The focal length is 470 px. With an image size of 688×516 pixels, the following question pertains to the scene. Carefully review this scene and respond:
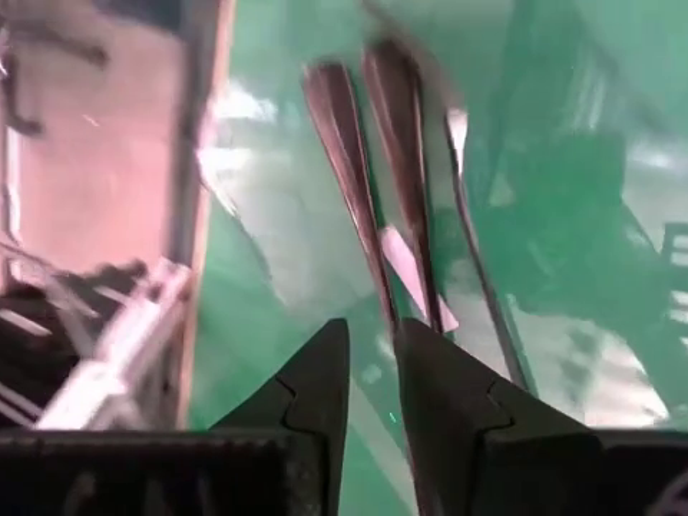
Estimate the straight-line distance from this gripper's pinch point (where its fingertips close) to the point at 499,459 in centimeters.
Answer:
5.6

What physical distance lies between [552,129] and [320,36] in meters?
0.093

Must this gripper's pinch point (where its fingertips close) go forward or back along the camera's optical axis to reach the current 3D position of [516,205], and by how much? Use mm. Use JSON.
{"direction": "forward", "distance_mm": 53}

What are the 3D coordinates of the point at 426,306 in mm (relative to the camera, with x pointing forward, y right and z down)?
(178, 31, 18)

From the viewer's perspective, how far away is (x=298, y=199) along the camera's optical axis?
0.196m

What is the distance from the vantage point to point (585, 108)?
15.0 centimetres

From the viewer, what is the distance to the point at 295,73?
0.189m

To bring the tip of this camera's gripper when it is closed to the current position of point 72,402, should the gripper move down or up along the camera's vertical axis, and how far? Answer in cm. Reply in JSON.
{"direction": "down", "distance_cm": 4.4}

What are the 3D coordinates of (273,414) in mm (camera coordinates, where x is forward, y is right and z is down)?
(63, -10, 21)

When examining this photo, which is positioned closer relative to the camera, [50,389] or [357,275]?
[357,275]

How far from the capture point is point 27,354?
0.297 m

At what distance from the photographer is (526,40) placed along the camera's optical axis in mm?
154

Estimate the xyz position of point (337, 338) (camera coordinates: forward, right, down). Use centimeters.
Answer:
(9.2, -0.1, 1.6)

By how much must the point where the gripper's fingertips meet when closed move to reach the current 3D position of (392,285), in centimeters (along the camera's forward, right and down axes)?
(7.4, 1.3, -0.8)

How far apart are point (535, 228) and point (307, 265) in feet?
0.296

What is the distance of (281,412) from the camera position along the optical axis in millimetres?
64

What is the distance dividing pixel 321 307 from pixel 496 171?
88 mm

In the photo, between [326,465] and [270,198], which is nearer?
[326,465]

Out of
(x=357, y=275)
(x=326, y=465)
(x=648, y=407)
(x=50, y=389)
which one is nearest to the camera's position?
(x=326, y=465)

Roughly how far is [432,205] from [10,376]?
0.288m

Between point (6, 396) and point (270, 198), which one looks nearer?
point (270, 198)

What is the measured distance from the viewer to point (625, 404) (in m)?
0.157

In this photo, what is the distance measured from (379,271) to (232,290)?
0.244 feet

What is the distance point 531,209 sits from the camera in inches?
6.33

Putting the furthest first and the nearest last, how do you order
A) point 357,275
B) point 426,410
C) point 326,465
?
point 357,275
point 426,410
point 326,465

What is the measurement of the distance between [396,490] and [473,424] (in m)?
0.155

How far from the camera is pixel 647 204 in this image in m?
0.147
